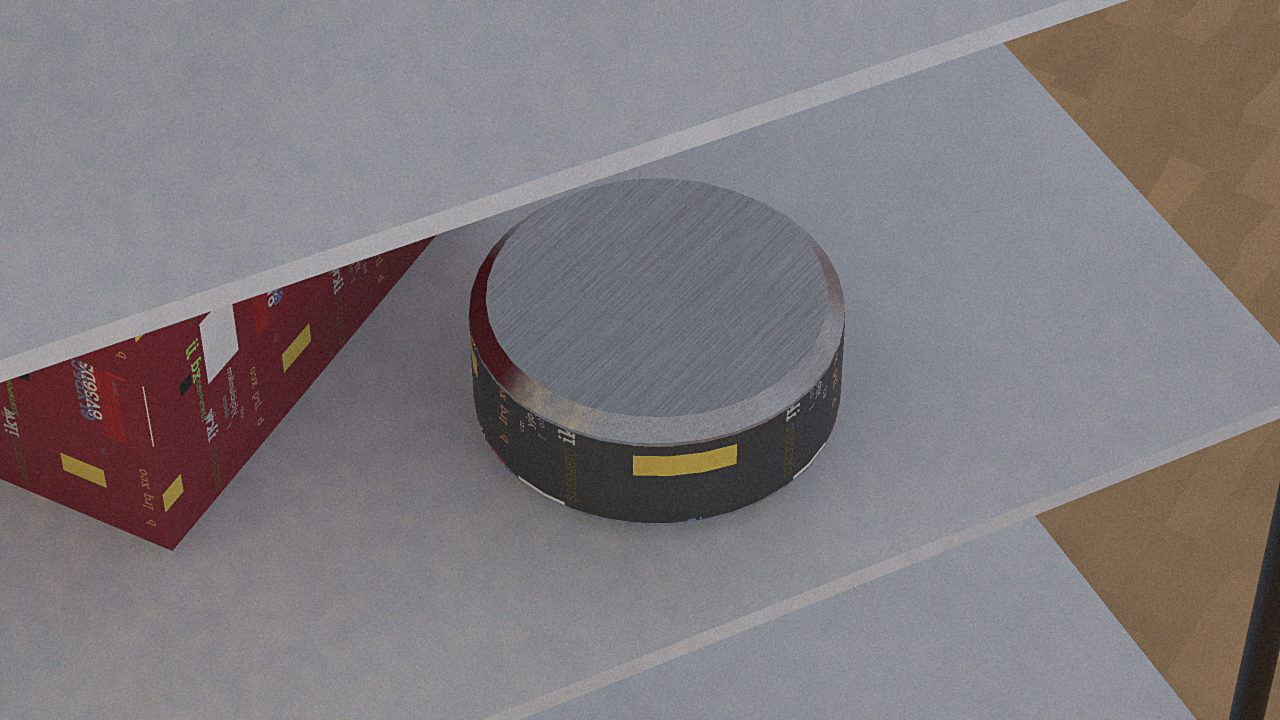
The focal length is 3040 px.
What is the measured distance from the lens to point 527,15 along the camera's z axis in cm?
57.8

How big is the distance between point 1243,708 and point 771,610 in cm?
18.2

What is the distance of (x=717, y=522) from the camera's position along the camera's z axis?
2.242 feet

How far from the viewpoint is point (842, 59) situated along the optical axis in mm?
569

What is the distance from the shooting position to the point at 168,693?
65.0 centimetres

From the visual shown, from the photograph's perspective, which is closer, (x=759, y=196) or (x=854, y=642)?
(x=759, y=196)

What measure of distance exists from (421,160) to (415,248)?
0.629ft

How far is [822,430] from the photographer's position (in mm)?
688

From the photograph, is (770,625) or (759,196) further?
(770,625)

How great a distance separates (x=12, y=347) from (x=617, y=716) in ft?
1.127

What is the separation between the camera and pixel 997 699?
83.3 cm

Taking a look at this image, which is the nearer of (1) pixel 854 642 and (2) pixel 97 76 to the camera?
(2) pixel 97 76

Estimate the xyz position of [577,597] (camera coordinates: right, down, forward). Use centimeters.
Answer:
(-1.4, 5.2, 66.8)

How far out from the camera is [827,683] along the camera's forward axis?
32.97 inches

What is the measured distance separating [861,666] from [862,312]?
147 millimetres

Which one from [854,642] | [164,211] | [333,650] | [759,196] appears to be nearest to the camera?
[164,211]

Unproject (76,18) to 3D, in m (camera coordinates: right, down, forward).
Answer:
(-0.107, -0.065, 0.578)

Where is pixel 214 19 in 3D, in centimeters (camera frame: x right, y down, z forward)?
(-8.1, -6.5, 57.8)

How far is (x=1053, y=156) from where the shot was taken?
769 mm

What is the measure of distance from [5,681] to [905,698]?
27.7 cm

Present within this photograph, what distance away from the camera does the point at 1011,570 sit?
866 millimetres

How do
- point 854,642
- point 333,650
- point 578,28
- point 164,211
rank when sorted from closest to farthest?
1. point 164,211
2. point 578,28
3. point 333,650
4. point 854,642

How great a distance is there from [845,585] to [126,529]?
0.161 m
